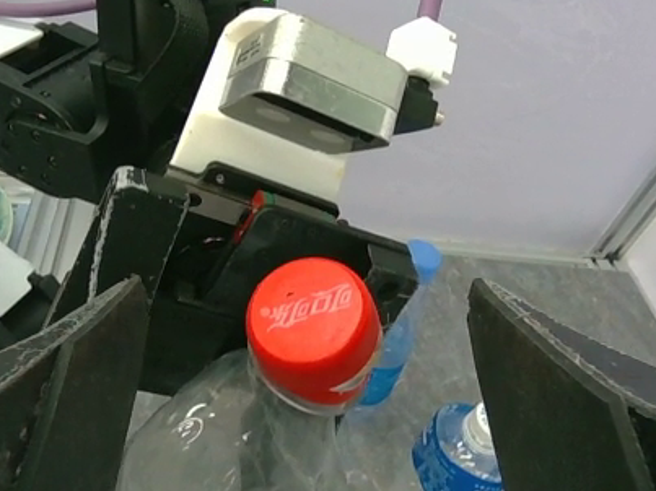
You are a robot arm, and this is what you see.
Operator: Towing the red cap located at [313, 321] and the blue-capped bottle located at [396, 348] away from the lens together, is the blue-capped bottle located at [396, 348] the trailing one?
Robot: no
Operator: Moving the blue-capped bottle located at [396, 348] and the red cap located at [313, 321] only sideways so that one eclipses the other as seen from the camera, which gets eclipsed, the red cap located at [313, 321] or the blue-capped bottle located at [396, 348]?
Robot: the blue-capped bottle
